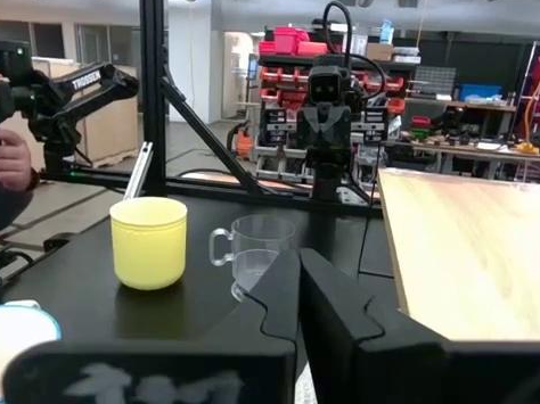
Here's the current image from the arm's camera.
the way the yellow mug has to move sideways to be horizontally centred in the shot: right.
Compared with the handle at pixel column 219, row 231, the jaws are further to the right in the image.
